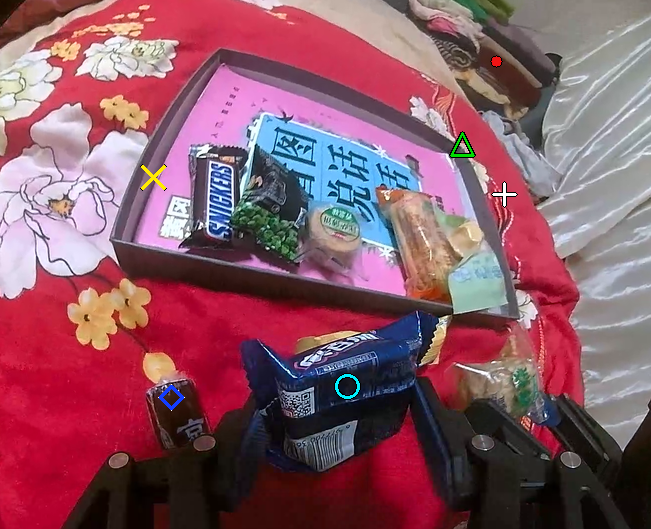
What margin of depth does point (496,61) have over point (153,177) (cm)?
That's about 107.2 cm.
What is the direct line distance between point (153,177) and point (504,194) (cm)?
Roughly 44.0 cm in a straight line.
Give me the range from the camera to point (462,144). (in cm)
The depth is 41.7 cm.
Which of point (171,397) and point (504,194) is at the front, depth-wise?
Point (171,397), I think.
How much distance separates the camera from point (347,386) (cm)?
The camera is 9.2 cm from point (347,386).
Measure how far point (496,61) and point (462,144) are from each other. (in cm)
Somewhere around 145.6 cm.
